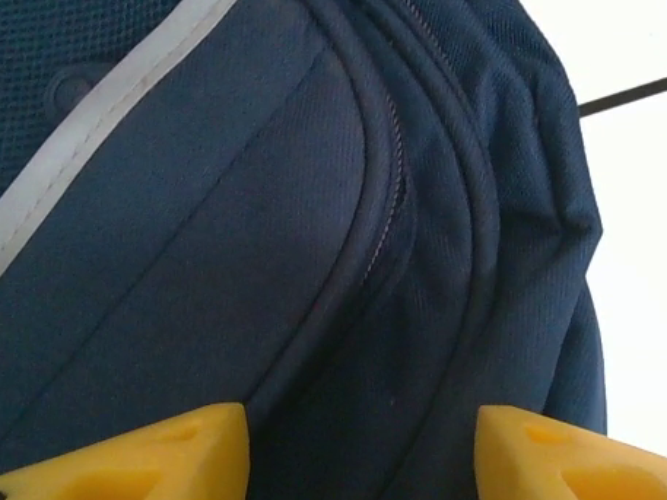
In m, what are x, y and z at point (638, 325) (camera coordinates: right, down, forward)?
(0.083, 0.021, 0.155)

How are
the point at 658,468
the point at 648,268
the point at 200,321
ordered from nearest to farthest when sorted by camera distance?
the point at 658,468 < the point at 200,321 < the point at 648,268

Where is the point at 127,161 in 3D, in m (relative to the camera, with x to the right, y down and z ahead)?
(-0.042, -0.018, 0.120)

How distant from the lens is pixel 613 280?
0.513 ft

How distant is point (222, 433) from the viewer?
83 mm

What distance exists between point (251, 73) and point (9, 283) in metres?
0.066

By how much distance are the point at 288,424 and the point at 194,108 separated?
0.070m

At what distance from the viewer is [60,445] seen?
119 millimetres

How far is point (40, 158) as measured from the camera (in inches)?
4.74

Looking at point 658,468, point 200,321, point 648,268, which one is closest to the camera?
point 658,468

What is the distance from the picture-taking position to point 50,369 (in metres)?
0.119

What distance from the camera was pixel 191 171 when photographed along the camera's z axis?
11.9 cm

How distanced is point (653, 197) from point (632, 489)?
110 millimetres

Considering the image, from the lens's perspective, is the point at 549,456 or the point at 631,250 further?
the point at 631,250

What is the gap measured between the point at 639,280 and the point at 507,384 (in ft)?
0.217

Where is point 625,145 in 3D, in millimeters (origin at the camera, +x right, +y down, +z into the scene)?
(82, -30, 158)

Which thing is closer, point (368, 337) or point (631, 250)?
point (368, 337)

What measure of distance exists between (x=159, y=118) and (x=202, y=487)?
7.6 centimetres

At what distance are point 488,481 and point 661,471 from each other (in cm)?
2.6

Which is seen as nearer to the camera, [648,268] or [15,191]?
[15,191]

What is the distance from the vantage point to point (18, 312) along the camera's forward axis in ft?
0.392

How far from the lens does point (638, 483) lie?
0.071 meters

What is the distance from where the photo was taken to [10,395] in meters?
0.119
